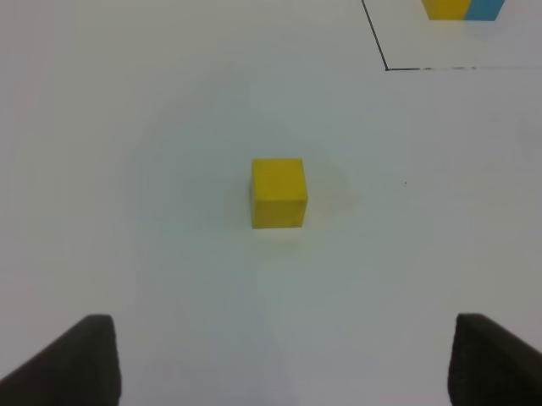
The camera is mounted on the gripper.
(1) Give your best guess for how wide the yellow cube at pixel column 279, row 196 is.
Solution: roughly 41 mm
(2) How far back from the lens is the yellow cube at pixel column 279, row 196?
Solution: roughly 371 mm
